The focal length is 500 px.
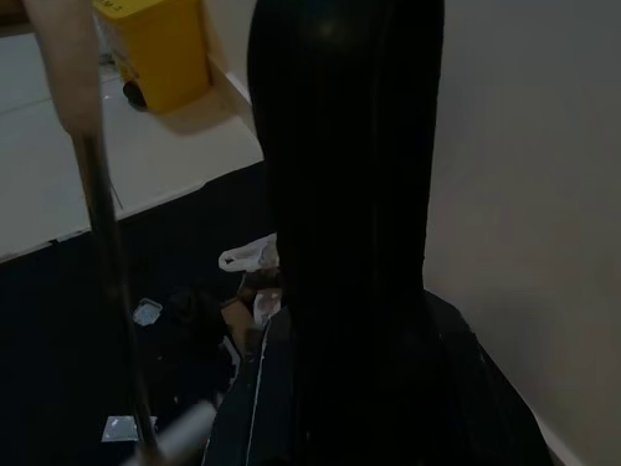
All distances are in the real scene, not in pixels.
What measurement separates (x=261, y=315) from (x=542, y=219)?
44.2cm

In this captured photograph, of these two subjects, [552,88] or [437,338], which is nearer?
[437,338]

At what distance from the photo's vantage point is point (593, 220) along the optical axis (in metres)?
0.415

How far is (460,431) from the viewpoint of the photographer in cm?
6.7

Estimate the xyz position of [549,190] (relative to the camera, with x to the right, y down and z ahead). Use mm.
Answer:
(212, -37, 442)

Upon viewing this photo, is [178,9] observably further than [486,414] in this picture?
Yes

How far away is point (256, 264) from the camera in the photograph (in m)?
0.771

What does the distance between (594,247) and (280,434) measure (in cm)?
43.5

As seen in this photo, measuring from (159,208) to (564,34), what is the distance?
30.78 inches

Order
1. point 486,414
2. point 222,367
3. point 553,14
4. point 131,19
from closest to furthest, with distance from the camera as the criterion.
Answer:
1. point 486,414
2. point 553,14
3. point 222,367
4. point 131,19

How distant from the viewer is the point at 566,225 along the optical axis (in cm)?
44.1

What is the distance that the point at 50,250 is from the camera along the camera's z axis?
916mm

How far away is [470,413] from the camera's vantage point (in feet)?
0.221

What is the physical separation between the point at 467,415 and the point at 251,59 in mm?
56

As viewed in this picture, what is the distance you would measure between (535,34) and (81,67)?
1.086ft

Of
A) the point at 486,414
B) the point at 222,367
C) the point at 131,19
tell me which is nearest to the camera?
the point at 486,414

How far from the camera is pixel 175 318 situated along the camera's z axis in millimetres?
786

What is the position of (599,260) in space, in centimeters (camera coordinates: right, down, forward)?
(24.7, 2.3, 42.6)

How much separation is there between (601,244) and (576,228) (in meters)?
0.024

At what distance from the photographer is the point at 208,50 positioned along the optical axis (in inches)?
46.72

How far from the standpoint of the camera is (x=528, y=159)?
450 mm

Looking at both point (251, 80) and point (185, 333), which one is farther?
point (185, 333)

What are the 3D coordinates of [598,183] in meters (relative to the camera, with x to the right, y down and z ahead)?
(0.229, -0.039, 0.395)
